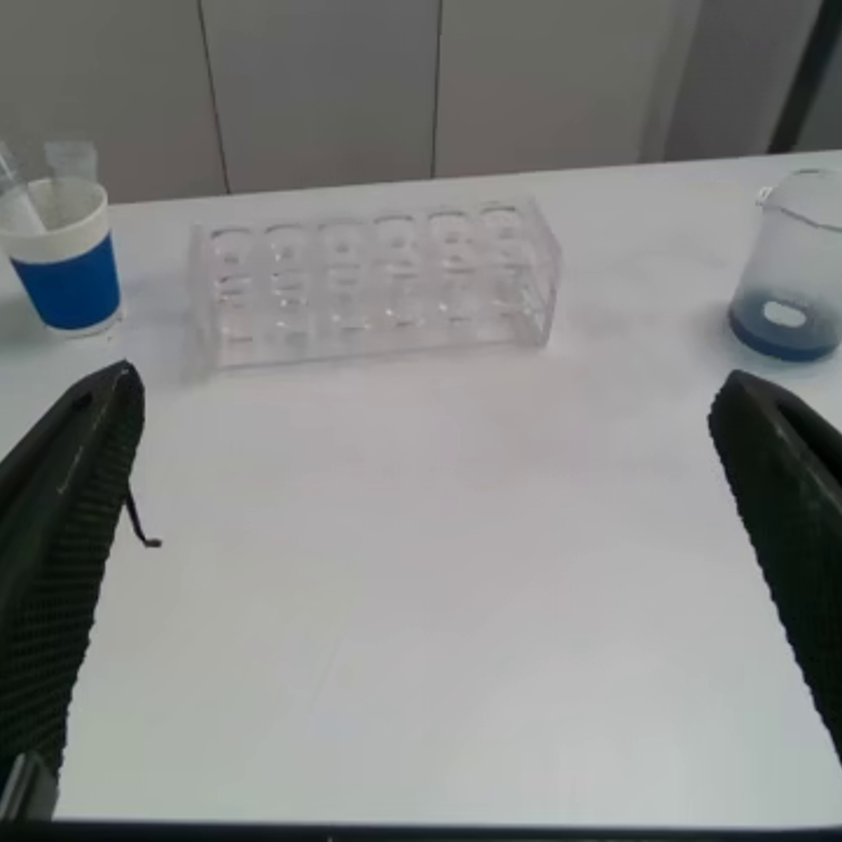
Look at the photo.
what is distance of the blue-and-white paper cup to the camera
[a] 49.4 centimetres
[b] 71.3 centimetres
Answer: a
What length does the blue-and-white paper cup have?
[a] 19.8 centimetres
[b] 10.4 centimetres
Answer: b
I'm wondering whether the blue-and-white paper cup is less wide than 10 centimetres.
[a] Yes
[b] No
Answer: a
